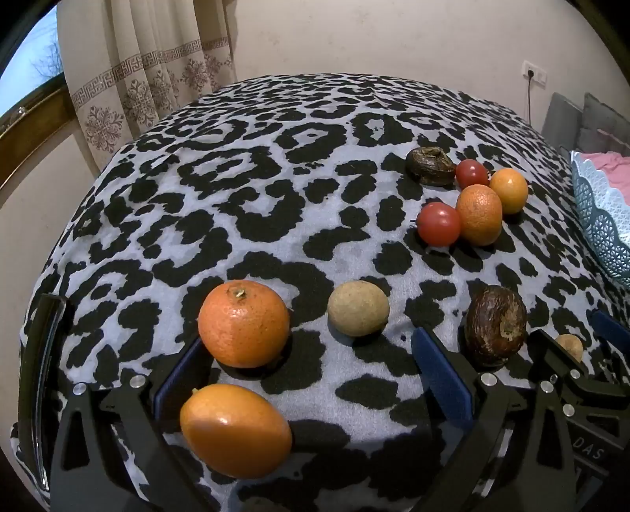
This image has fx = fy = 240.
Going by the photo, to move the dark wrinkled fruit at 495,324 to where the round mandarin is, would you go right or left? left
The dark wrinkled fruit at 495,324 stays where it is. Does the leopard-print cloth at 252,196 need to be moved left or right to reach it? right
quick one: in the image, would the oval orange fruit at 236,429 go down or up to get to the leopard-print cloth at 252,196? up
Imagine the robot picked up the small tan fruit at 358,307 and placed it at the oval orange fruit at 236,429. Would it have moved the object closer to the camera or farther from the camera? closer
Assuming the oval orange fruit at 236,429 stays put, should the small tan fruit at 358,307 be carried down or up in the picture to reach it? down
Taking the round mandarin as the fixed target, in which direction, right or left, must the small tan fruit at 358,307 travel within the frame? left
